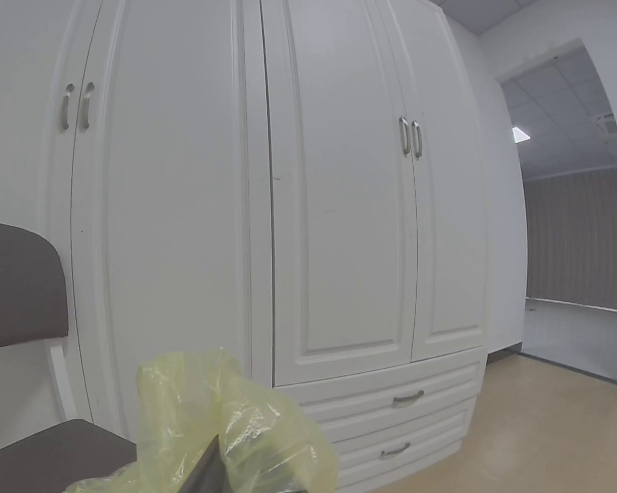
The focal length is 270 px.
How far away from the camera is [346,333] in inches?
23.71

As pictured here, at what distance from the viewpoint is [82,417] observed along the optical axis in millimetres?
333

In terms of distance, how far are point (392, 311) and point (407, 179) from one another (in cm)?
34.1

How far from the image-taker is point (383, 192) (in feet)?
2.202

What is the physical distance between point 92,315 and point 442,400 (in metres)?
0.990

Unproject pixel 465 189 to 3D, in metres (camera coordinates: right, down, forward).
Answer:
(0.498, -0.191, 0.821)

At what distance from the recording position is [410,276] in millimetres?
695

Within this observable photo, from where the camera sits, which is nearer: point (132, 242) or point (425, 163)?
point (132, 242)

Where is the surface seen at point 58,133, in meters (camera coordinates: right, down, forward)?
(-0.470, -0.258, 0.368)

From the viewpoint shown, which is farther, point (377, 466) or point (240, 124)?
point (377, 466)

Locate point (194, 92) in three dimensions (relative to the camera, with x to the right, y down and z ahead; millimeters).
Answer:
(-217, -333, 494)

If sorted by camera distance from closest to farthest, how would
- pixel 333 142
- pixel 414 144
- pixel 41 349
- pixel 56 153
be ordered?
pixel 41 349 → pixel 56 153 → pixel 333 142 → pixel 414 144

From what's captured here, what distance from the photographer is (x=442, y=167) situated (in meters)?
0.779

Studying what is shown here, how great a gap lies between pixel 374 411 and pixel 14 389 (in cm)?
87.2

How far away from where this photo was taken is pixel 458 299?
78.2 cm

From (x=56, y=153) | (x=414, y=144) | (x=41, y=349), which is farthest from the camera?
(x=414, y=144)

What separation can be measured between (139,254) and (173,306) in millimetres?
119

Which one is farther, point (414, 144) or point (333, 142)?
point (414, 144)

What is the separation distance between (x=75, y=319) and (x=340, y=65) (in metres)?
0.851

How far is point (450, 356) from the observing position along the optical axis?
2.480 ft

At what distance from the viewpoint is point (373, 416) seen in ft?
2.047

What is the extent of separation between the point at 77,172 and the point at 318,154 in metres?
0.502

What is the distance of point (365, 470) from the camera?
62.0cm
